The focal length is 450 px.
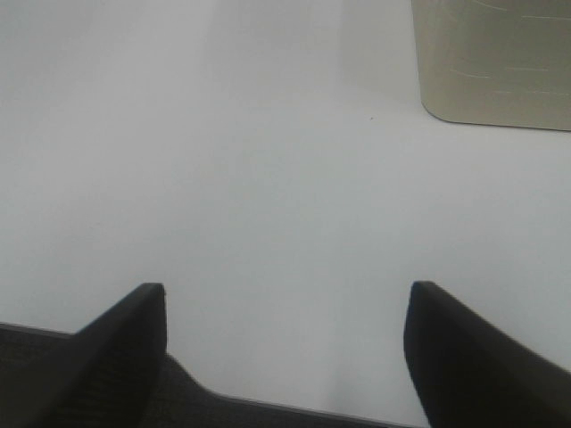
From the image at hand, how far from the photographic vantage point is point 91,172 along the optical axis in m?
0.407

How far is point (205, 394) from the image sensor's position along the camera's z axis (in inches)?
11.91

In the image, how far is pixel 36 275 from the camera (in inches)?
13.81

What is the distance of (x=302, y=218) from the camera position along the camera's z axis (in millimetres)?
384

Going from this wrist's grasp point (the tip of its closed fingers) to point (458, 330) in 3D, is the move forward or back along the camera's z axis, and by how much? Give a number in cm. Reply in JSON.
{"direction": "back", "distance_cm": 2.9}

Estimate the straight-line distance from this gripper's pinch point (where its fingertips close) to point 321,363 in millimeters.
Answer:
217

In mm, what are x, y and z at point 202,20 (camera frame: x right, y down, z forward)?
(-100, -213, 537)

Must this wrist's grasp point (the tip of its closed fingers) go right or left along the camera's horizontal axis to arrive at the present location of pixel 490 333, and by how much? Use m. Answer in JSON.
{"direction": "right", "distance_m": 0.041}

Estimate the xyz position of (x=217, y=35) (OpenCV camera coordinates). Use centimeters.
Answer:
(-8.0, -19.1, 52.3)

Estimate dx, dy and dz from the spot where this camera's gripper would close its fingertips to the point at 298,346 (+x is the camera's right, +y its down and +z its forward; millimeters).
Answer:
(9, 76, 203)

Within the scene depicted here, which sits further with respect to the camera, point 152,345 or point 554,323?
point 554,323

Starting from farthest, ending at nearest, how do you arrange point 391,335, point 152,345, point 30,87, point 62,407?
point 30,87, point 391,335, point 152,345, point 62,407

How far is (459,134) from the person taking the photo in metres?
0.443

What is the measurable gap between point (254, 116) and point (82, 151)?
0.166 meters

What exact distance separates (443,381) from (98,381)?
0.070m

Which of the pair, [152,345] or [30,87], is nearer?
[152,345]

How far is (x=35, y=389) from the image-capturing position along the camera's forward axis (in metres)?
0.070

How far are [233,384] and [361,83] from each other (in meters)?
0.328

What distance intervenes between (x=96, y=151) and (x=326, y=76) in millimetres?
247

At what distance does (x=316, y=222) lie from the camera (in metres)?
0.383

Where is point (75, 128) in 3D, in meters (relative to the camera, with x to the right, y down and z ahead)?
(-0.204, -0.068, 0.436)

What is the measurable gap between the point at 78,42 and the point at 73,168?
0.184 metres

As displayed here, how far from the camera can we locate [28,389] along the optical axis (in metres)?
0.070

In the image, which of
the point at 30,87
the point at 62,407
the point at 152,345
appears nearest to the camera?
the point at 62,407

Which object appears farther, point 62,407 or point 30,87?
point 30,87

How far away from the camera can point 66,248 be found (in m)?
0.365

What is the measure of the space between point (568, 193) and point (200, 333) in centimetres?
34.2
